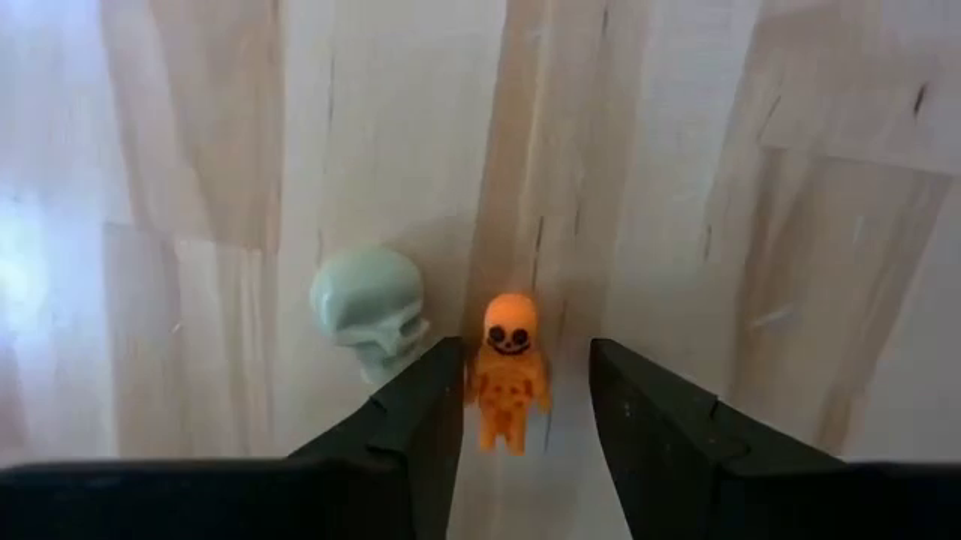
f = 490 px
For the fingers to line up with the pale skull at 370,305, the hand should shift 3.3 cm to the left.
